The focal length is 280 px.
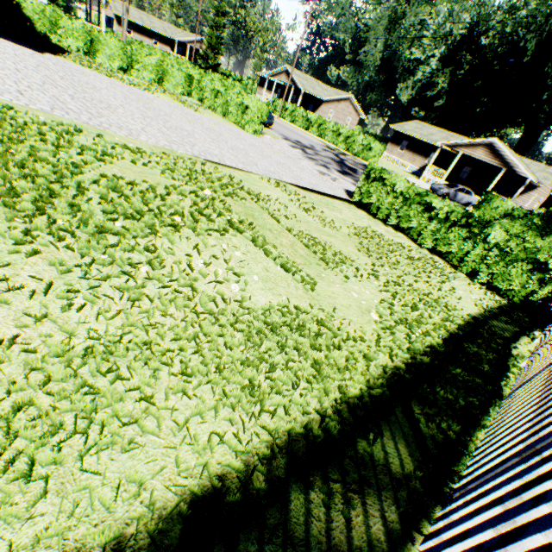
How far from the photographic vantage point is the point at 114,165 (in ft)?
13.3

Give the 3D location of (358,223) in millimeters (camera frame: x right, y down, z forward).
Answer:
(3057, -1936, 10242)

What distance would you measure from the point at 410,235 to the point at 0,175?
1246cm

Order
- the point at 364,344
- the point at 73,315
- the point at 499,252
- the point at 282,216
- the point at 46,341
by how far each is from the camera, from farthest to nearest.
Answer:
1. the point at 499,252
2. the point at 282,216
3. the point at 364,344
4. the point at 73,315
5. the point at 46,341

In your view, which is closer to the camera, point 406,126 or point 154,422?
point 154,422

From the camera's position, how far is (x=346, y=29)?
7931 centimetres

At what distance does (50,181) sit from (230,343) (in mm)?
2563

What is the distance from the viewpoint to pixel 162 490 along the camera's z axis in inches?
59.9

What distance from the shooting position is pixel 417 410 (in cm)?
296

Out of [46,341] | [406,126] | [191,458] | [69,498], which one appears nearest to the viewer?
[69,498]

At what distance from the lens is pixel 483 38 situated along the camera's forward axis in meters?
41.6

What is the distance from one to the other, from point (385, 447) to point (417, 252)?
9189 mm

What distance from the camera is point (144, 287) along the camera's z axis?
247 cm

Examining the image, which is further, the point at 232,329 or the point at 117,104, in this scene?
the point at 117,104

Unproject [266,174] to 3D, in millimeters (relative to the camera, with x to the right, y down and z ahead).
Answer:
(-316, -3540, 9641)

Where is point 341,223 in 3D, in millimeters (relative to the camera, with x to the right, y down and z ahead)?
(2185, -1728, 9141)

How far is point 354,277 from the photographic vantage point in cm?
540

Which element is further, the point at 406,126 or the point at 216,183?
the point at 406,126

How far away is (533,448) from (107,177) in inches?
187

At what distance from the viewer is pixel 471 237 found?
9.44 metres

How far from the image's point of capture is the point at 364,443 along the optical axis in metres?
2.28

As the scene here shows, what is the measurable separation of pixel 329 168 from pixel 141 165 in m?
16.1

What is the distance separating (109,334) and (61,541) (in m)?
1.18
